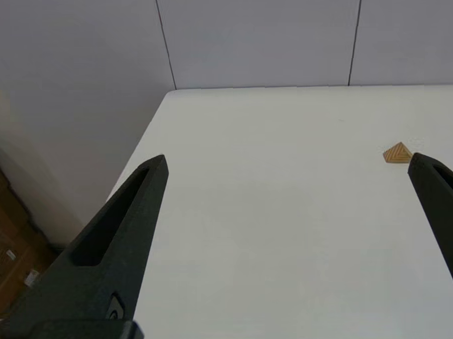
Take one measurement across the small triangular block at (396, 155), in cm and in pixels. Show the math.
Physical size ≈ 3.7 cm
Endpoints: (387, 162), (407, 149)
Apparent size = √((407 − 387)² + (162 − 149)²) = 24 px
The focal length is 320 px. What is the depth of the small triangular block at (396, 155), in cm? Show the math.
Distance from the camera = focal length × physical size / apparent size = 320 × 3.7 / 24 = 49.3 cm
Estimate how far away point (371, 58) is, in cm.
68.1
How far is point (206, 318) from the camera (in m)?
0.33
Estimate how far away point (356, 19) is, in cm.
63.0
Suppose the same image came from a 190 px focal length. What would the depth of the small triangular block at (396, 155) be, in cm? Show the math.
Distance from the camera = focal length × physical size / apparent size = 190 × 3.7 / 24 = 29.3 cm
